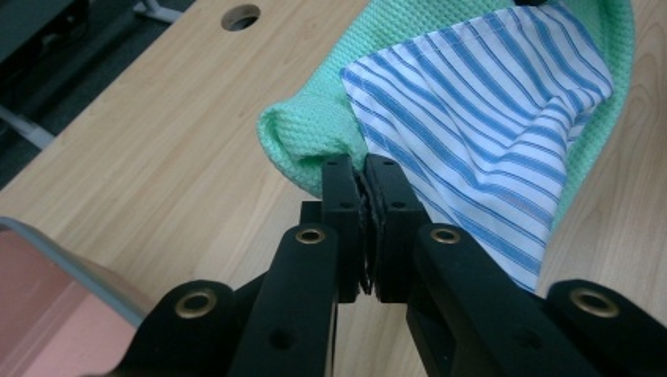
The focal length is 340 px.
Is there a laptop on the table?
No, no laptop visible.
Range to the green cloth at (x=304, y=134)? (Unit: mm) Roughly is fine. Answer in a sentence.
The image puts the green cloth at (x=304, y=134) at a depth of 102 mm.
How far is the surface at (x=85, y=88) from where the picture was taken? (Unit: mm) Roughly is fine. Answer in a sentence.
Measured from the camera, the surface at (x=85, y=88) is 1484 mm away.
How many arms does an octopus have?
An octopus has eight arms.
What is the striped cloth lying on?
The striped cloth is lying on top of the green textured cloth.
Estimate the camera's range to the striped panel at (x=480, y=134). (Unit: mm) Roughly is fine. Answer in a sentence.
The camera depth at the striped panel at (x=480, y=134) is 127 mm.
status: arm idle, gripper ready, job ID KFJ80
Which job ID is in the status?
The job ID is KFJ80.
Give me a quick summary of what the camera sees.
A black gripper is over a wood-look table with a green textured cloth, a blue and white striped cloth and part of a pink container in view.
